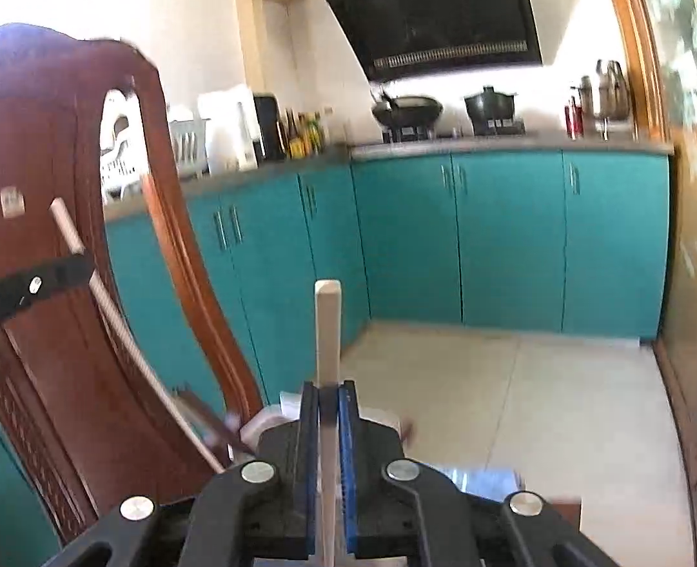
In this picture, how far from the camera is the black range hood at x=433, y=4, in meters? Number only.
1.390

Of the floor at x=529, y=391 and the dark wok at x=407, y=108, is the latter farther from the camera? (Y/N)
Y

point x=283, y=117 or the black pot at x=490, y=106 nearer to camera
black pot at x=490, y=106

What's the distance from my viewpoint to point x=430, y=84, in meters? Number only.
1.747

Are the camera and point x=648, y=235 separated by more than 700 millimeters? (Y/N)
Y

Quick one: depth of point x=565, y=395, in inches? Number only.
44.7

